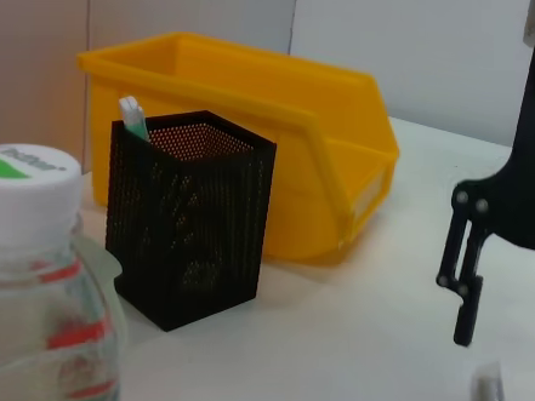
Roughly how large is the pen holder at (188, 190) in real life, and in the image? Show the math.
Real size: about 13.6 cm
Edges: (183, 325), (195, 113)
Apparent size = sqrt((195 - 183)^2 + (325 - 113)^2) = 212 px
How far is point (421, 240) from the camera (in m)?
0.609
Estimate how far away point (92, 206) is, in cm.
57.8
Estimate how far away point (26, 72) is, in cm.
53.7
